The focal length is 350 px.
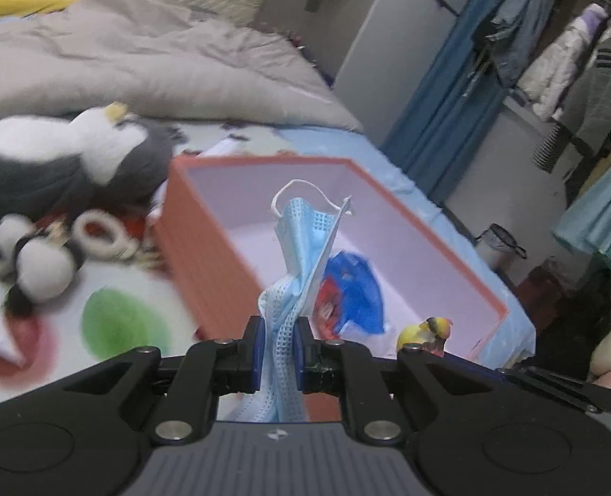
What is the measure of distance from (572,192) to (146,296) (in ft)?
4.732

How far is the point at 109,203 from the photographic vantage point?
1.283 ft

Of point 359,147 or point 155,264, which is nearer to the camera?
point 155,264

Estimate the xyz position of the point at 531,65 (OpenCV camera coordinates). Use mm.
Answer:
(1135, -882, 1303)

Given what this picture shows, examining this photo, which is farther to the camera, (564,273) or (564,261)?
(564,261)

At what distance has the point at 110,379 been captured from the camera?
0.078 meters

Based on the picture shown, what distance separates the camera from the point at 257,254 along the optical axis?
1.577ft

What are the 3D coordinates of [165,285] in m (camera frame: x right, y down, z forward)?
(-0.159, 0.043, 0.380)

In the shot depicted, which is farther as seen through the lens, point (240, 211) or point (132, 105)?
point (132, 105)

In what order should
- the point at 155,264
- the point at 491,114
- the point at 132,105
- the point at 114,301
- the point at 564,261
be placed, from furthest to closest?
1. the point at 491,114
2. the point at 564,261
3. the point at 132,105
4. the point at 155,264
5. the point at 114,301

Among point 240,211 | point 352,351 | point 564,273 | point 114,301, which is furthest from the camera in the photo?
point 564,273

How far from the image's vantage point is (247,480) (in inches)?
1.86

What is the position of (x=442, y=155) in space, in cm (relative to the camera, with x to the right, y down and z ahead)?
(96.2, -63.7, 228.1)

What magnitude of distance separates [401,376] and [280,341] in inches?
2.56

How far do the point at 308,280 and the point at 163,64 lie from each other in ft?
2.226

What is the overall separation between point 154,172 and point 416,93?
2.392 metres

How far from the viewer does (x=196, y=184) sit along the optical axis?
15.58 inches

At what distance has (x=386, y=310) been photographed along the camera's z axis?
50.3 cm

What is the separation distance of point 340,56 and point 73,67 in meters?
1.698

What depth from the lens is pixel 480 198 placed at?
7.452 ft

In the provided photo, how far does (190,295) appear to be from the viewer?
35.7 cm

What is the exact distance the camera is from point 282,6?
1.812 m

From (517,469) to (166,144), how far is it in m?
0.479
